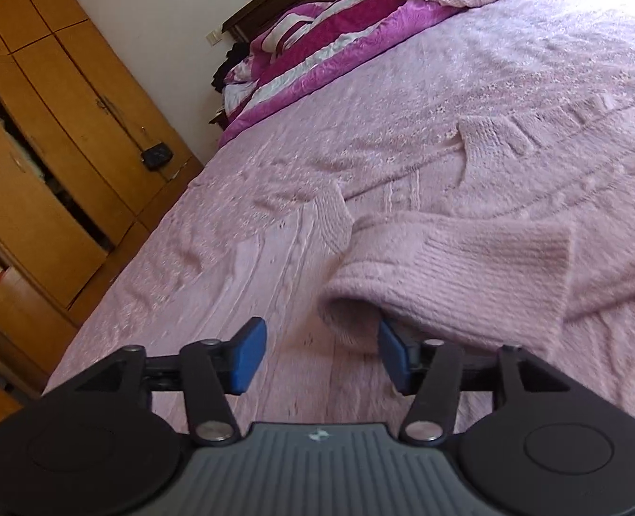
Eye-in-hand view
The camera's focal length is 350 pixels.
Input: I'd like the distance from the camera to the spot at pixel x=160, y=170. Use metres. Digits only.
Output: 2.475
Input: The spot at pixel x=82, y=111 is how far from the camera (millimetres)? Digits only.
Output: 1933
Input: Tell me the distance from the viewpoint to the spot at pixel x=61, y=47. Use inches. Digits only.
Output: 69.3
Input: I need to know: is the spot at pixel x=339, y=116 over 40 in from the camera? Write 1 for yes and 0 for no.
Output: 0
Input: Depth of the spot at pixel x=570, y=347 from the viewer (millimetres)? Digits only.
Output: 130
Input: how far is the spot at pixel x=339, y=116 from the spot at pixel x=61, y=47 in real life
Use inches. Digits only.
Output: 101.1
